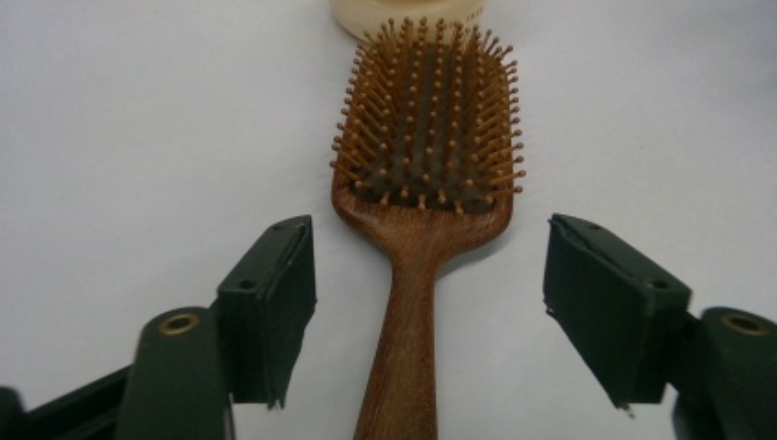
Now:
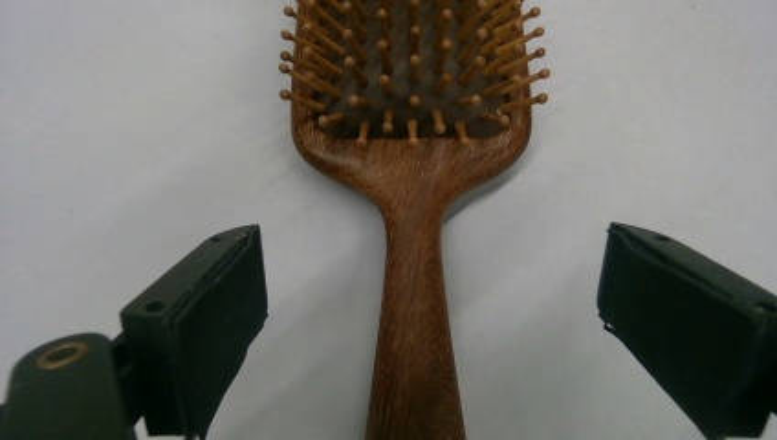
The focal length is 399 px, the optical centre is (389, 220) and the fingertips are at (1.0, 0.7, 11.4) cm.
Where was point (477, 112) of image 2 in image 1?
[471, 194]
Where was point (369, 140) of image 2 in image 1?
[389, 203]
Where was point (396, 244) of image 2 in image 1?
[399, 283]
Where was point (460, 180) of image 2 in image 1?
[454, 243]
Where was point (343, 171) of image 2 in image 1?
[366, 225]
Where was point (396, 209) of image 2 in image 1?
[402, 257]
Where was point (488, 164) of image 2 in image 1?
[476, 234]
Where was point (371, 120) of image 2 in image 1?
[392, 190]
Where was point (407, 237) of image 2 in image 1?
[408, 279]
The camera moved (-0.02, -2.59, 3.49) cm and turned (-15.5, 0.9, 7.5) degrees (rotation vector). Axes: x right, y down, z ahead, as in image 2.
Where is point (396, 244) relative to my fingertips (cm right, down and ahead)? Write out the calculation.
Match in image 1: (399, 283)
Lens distortion: small
With the camera's turn undone = (399, 283) rotated by (15.5, -0.9, -7.5) degrees = (394, 173)
Parallax in y = 173 - 244 = -71 px
Pixels from centre = 173 - 220 = -47 px
Depth = (focal length × move down - pixels from centre × move ahead) / parallax = (399 × (-2.59) - (-47) × 3.49) / (-71) = (-1033.41 - (-164.03)) / (-71) = -869.38 / (-71) = 12.2 cm
Right of the camera = (x - centre x) × depth / focal length = (396 - 389) × 12.2 / 399 = 0.2 cm
Down from the camera = (y - centre y) × depth / focal length = (244 - 220) × 12.2 / 399 = 0.7 cm
Offset = (right, down, depth) - fingertips = (0.2, 0.7, 12.2) - (1.0, 0.7, 11.4) = (-0.8, 0.0, 0.8) cm
Is that point where the fingertips would close? maybe
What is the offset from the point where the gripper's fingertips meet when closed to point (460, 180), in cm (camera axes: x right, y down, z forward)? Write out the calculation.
Match in image 1: (454, 243)
Lens distortion: small
With the camera's turn undone = (454, 243) rotated by (15.5, -0.9, -7.5) degrees = (444, 126)
Parallax in y = 126 - 180 = -54 px
Pixels from centre = 126 - 220 = -94 px
Depth = (focal length × move down - pixels from centre × move ahead) / parallax = (399 × (-2.59) - (-94) × 3.49) / (-54) = (-1033.41 - (-328.06)) / (-54) = -705.35 / (-54) = 13.1 cm
Right of the camera = (x - centre x) × depth / focal length = (460 - 389) × 13.1 / 399 = 2.3 cm
Down from the camera = (y - centre y) × depth / focal length = (180 - 220) × 13.1 / 399 = -1.3 cm
Offset = (right, down, depth) - fingertips = (2.3, -1.3, 13.1) - (1.0, 0.7, 11.4) = (1.3, -2.0, 1.7) cm
Is that point where the fingertips would close? no
